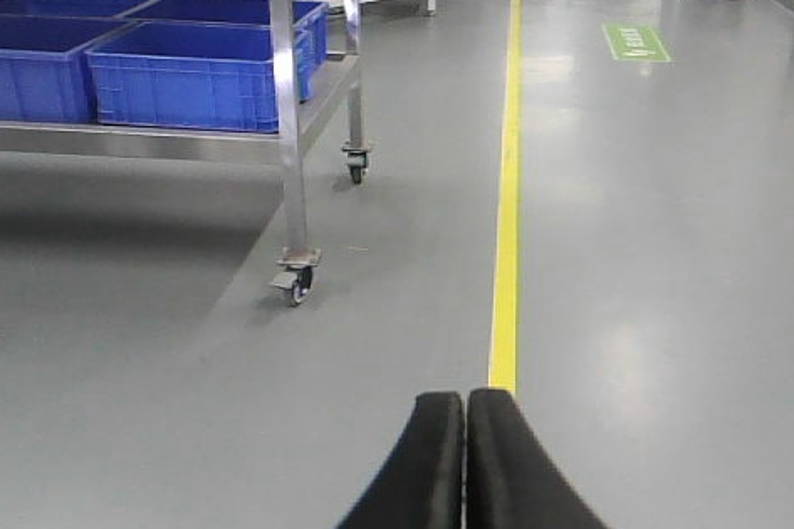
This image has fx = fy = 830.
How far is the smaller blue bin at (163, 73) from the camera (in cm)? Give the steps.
Actual size ≈ 39.6 cm
Opposite edges: (92, 70), (273, 79)
Apparent size = √((273 - 92)² + (79 - 70)²) = 181 px
Distance from the camera = focal length · actual size / apparent size = 830 · 39.6 / 181 = 181.6 cm
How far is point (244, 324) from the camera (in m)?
1.885
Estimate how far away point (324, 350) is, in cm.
180.7
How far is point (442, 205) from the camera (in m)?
2.497
